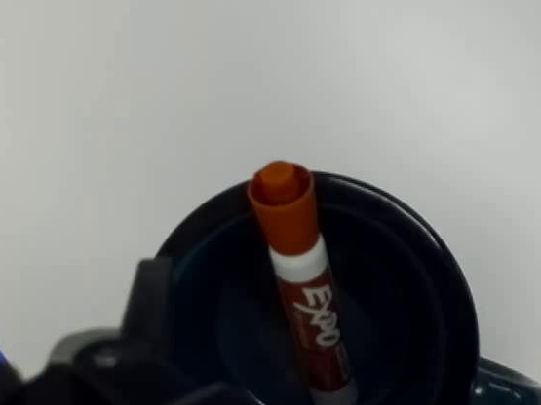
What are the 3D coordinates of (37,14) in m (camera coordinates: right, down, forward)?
(-0.108, -0.087, 0.324)

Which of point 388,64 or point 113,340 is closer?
point 113,340

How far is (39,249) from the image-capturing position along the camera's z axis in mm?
312

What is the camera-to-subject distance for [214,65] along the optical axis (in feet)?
1.02

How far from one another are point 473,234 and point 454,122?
47mm

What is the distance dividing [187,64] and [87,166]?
0.209 feet

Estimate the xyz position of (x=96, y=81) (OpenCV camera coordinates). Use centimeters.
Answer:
(-7.8, -5.5, 31.8)

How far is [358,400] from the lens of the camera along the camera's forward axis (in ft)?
0.77

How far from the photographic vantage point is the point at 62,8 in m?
0.32

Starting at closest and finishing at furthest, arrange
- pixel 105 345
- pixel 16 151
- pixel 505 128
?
pixel 105 345, pixel 505 128, pixel 16 151

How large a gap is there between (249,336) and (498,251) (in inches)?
4.52

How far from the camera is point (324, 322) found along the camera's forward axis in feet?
0.71

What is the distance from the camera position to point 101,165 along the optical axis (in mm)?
313

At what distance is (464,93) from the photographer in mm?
300

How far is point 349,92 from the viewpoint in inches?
12.01

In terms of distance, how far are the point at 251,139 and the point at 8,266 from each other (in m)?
0.12

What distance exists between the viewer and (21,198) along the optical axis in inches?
12.42

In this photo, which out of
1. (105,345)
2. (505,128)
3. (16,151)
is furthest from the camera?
(16,151)

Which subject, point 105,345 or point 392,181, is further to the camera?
point 392,181

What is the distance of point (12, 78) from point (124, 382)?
25.0 centimetres

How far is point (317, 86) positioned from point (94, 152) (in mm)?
102

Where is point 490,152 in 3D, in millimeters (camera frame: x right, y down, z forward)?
(89, -20, 296)
